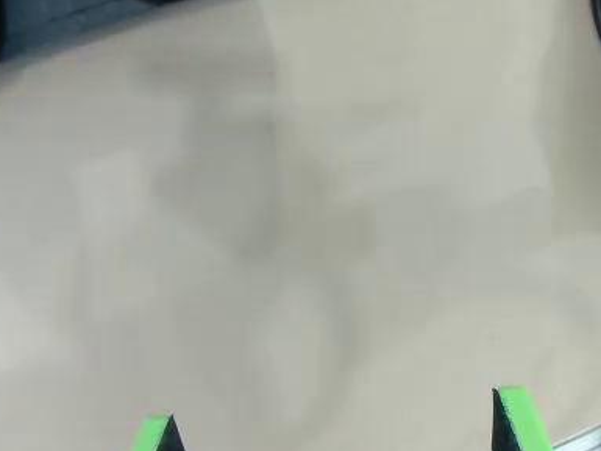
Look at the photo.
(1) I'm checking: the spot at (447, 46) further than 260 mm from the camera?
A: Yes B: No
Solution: A
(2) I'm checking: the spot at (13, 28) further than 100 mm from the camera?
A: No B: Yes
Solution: B
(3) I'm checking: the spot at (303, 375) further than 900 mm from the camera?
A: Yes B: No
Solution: B
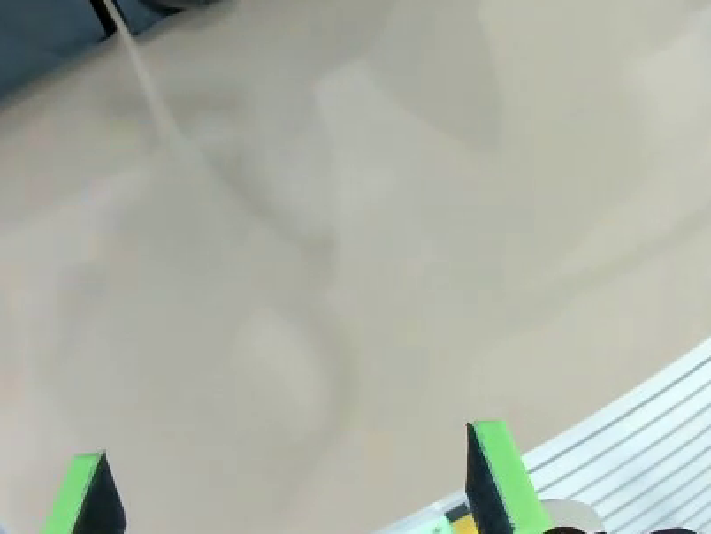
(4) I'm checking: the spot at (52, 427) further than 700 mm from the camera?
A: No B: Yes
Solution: A
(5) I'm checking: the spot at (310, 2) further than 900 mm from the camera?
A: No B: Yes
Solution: A
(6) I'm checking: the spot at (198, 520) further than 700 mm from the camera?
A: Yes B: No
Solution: B
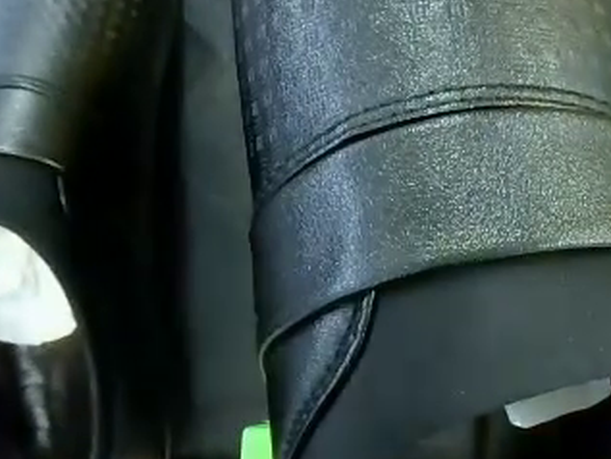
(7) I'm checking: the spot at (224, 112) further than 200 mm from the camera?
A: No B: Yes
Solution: B
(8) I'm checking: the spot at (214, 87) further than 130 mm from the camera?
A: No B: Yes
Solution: B
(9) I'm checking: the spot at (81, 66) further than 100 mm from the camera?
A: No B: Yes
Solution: B
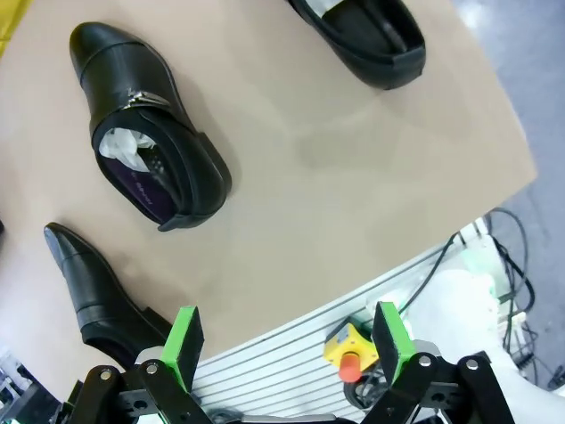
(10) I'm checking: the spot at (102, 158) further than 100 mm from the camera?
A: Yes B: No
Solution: A
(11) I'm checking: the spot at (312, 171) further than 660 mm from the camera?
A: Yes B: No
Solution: B
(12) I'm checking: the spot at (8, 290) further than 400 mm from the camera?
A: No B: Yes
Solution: B
